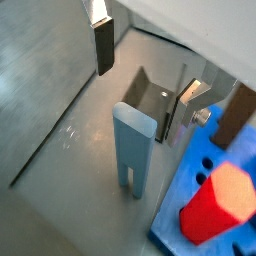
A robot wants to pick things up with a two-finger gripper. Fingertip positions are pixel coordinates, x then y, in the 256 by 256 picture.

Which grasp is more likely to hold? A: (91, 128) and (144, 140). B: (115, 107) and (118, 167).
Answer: B

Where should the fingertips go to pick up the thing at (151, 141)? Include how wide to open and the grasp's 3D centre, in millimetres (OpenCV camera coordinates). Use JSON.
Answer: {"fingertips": [[108, 137], [158, 144]], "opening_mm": 63, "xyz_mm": [10, 11, 197]}

